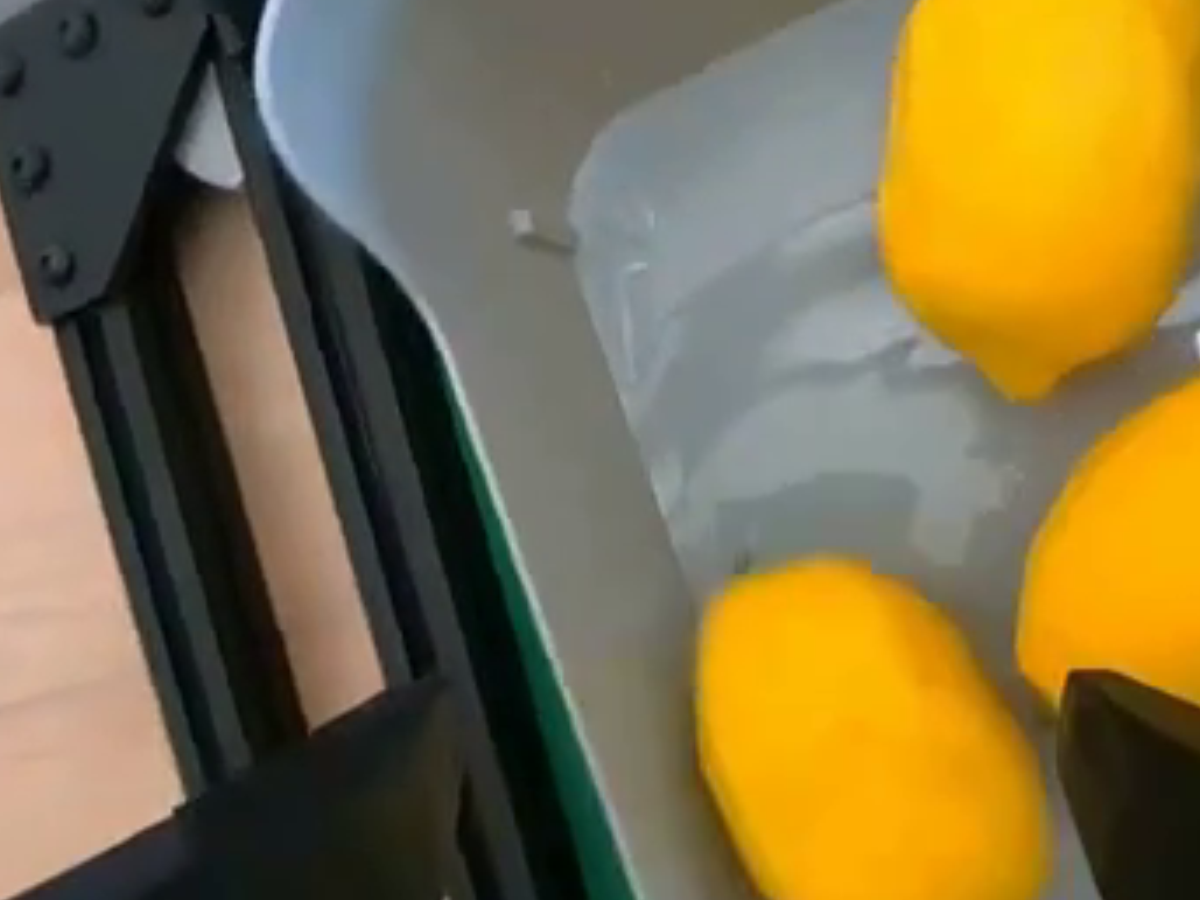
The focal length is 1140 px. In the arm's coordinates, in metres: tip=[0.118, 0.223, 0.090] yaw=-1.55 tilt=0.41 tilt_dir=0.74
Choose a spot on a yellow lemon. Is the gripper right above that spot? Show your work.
Yellow lemon: pixel (869, 761)
Spot straight below the gripper: (837, 660)
Gap right in the image ≈ 0.005 m
Gap up in the image ≈ -0.013 m
Image right, in the arm's axes = (cos(yaw), sin(yaw)) = (cos(-1.55), sin(-1.55)) = (0.021, -1.000)
Image up, in the arm's axes = (-sin(yaw), cos(yaw)) = (1.000, 0.021)
Move = gap right × image right + gap up × image up = 0.005 × (0.021, -1.000) + (-0.013) × (1.000, 0.021) = (-0.013, -0.005) m
Target = tip + move = (0.118, 0.223) + (-0.013, -0.005) = (0.105, 0.218) m
Distance to move = √((-0.013)² + (-0.005)²) = 0.014 m
Lined up (within 0.02 m)? 0.014 < 0.02, so yes
